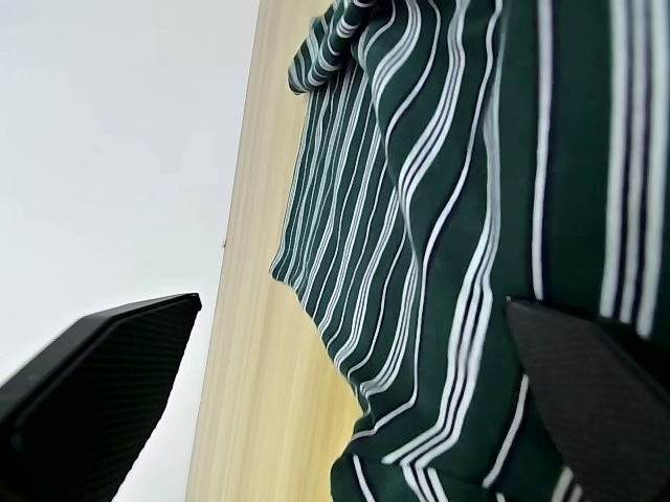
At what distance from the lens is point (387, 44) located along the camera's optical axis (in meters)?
0.164

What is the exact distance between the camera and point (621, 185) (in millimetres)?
65

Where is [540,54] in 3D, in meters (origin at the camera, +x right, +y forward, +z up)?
(0.051, 0.080, 0.054)

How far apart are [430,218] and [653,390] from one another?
6.9 centimetres

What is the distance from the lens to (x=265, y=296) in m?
0.358

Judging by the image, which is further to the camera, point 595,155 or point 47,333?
point 47,333

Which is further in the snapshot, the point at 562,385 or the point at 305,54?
the point at 305,54

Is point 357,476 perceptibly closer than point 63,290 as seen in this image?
Yes

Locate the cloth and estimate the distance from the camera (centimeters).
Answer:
(419,208), 10.8 centimeters

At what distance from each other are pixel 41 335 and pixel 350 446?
85.3 cm

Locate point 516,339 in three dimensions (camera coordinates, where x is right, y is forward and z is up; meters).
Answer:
(0.044, 0.079, -0.017)

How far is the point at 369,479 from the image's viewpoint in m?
0.105

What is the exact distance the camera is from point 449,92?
107 millimetres

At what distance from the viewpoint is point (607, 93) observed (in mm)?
77

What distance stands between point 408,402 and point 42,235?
849mm

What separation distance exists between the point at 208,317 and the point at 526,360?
852 mm

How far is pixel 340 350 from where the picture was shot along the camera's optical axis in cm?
18.9

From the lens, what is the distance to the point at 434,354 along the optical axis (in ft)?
0.330
